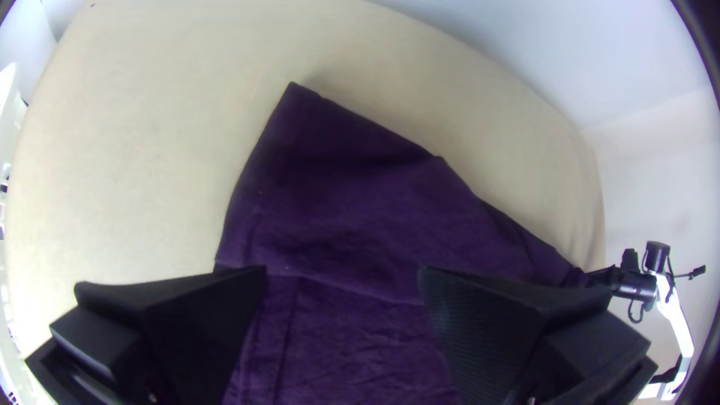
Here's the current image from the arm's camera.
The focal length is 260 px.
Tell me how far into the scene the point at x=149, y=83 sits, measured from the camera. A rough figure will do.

6 in

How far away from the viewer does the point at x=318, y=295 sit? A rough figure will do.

6 in

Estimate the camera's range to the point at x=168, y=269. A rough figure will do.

5 in

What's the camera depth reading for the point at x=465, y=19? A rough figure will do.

11 in

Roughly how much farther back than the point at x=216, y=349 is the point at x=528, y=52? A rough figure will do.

9 in

